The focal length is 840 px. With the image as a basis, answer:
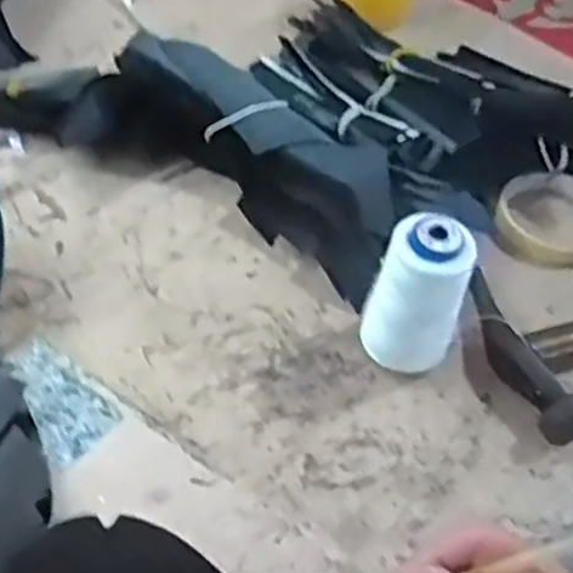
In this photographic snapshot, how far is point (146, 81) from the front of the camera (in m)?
0.625

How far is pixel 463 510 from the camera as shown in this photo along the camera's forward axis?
485 millimetres

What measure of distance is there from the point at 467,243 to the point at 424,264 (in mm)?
29

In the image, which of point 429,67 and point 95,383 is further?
point 429,67

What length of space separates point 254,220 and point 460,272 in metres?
0.184

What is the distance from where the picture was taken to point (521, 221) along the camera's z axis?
0.635m

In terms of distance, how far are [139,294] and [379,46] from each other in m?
0.287

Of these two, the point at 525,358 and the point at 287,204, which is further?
the point at 287,204

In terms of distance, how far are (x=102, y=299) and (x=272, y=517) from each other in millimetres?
202

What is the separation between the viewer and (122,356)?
0.539m

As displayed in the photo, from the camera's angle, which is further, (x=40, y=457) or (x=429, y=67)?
(x=429, y=67)

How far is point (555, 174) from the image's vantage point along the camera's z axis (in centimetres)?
65.3

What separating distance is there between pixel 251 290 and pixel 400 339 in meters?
0.116

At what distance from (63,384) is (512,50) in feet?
1.797

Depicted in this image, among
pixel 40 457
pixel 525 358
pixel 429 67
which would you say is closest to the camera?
pixel 40 457

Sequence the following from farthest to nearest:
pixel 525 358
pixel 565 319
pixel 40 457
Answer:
pixel 565 319, pixel 525 358, pixel 40 457

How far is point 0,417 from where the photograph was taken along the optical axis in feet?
1.548

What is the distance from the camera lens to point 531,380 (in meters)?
0.524

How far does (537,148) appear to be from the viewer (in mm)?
660

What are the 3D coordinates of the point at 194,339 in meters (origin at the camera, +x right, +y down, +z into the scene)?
(-0.061, 0.035, 0.555)

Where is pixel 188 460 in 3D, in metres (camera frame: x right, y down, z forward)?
(-0.056, 0.099, 0.472)

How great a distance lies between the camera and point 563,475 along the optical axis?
19.90 inches

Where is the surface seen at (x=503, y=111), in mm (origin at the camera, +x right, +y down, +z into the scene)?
(164, -132, 661)
